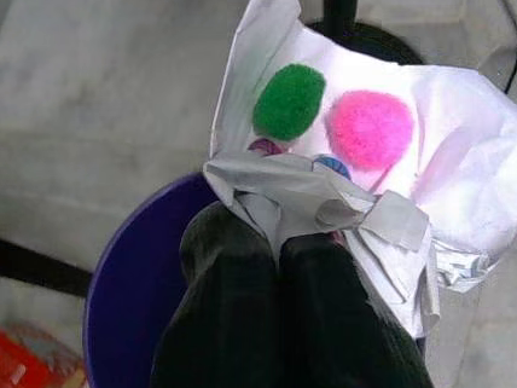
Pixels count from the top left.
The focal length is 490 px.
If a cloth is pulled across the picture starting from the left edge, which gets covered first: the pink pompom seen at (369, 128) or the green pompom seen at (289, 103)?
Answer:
The green pompom.
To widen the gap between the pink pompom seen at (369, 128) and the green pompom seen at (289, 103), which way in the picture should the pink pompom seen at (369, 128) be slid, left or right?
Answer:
Right.
